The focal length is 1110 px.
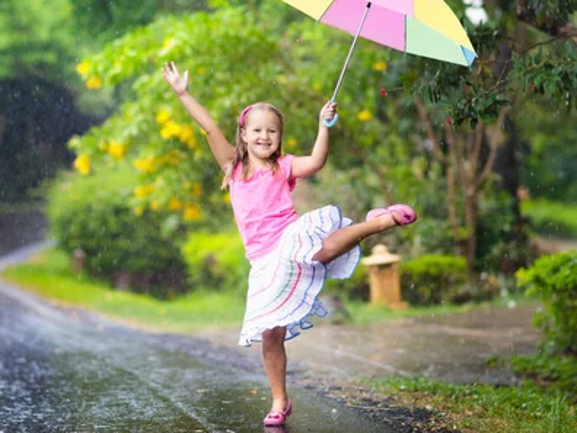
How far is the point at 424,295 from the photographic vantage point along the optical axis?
14.9 meters

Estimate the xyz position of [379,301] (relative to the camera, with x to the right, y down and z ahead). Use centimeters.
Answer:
(119, 111, 1448)

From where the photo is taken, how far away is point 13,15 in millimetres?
38736

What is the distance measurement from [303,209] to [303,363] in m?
7.44

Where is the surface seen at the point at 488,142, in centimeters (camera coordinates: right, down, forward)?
(305, -113, 1677)

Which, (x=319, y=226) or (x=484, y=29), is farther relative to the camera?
(x=484, y=29)

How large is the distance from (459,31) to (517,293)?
9760mm

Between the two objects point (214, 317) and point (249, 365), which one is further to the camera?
point (214, 317)

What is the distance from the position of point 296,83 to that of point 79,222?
808 cm

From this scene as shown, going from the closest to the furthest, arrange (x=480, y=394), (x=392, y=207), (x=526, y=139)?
(x=392, y=207) < (x=480, y=394) < (x=526, y=139)

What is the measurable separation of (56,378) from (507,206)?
9335 mm

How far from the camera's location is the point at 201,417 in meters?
6.65

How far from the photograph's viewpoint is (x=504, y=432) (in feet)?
19.8

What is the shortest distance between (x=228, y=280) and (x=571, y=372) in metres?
8.81

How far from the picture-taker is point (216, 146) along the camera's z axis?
6390 millimetres

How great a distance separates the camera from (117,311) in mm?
15750

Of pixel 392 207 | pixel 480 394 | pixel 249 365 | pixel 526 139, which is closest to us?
pixel 392 207

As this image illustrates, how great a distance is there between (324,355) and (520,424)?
382 cm

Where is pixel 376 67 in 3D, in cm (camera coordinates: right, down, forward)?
(111, -188, 1395)

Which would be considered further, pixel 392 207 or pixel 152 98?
pixel 152 98

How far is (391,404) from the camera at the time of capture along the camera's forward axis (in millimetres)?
7116

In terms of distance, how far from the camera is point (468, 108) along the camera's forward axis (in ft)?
22.9

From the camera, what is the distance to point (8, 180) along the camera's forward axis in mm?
45595
